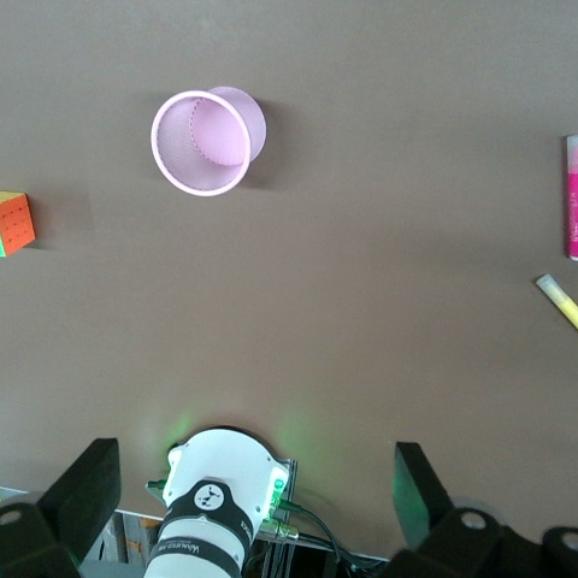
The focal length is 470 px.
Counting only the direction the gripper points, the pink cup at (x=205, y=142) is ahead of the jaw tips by 346 mm.
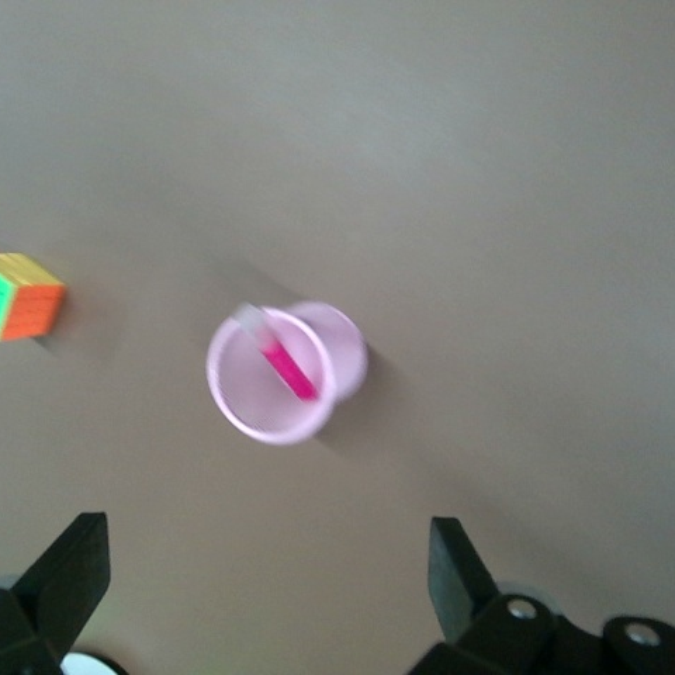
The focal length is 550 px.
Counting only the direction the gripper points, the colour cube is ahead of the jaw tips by 324 mm.
